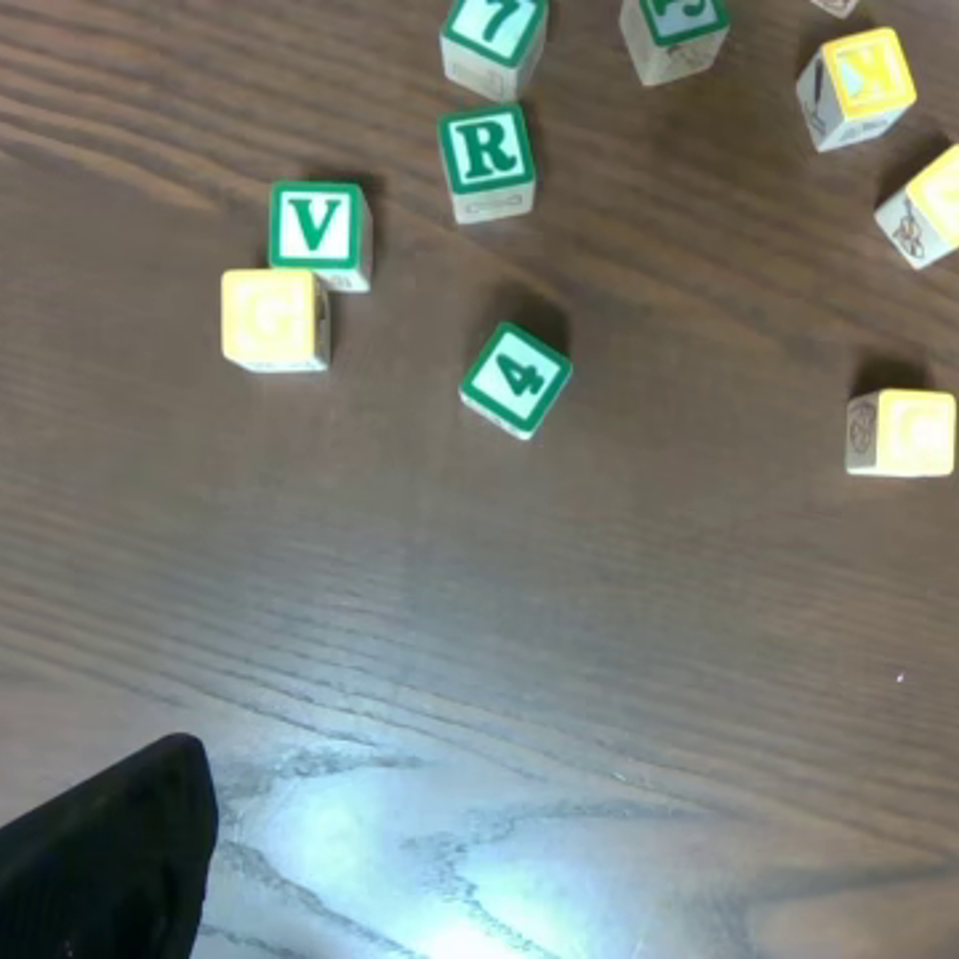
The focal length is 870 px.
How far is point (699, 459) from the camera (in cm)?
33.6
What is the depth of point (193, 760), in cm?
9.3
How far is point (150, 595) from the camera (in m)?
0.313
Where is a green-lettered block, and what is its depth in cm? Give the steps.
Pixel: (518, 376)
Opposite edges: (490, 420), (541, 342)
Size in pixels = sqrt((541 - 490)^2 + (420 - 342)^2) = 93 px
Real size ≈ 3.2 cm
Depth = focal length * real size / size in pixels = 870 * 3.2 / 93 = 29.9 cm
